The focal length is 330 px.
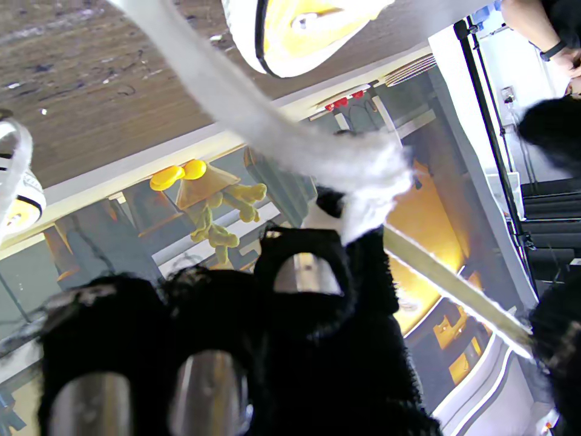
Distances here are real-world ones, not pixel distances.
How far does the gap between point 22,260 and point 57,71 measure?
1.058 feet

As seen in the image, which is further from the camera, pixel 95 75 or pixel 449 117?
pixel 449 117

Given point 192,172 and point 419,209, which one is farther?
point 419,209

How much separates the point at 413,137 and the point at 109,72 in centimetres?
64.3

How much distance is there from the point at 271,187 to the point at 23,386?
0.419m

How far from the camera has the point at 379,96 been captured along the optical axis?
649 millimetres

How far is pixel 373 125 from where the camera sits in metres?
0.644

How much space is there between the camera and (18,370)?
13.40 inches

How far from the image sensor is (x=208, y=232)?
1.563 ft

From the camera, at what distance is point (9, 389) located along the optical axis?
1.096 ft

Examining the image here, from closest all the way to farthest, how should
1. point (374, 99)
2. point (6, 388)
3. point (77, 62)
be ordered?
point (77, 62), point (6, 388), point (374, 99)

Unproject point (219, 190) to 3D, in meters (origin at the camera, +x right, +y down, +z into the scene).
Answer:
(-0.108, -0.041, 0.491)

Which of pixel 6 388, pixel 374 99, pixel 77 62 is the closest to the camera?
pixel 77 62

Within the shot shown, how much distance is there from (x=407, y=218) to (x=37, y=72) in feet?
2.124

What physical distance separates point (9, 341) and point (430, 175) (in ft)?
2.452

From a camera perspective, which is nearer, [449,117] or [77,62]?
[77,62]

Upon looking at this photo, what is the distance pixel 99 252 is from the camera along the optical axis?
15.67 inches

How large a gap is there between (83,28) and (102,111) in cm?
8.6

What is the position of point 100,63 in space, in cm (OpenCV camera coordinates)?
(-8.8, -7.2, 14.3)

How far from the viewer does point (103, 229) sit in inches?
15.83

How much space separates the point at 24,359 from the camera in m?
0.344

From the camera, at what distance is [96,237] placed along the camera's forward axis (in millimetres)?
397

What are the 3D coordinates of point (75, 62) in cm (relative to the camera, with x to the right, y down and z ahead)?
(-9.4, -6.8, 13.4)
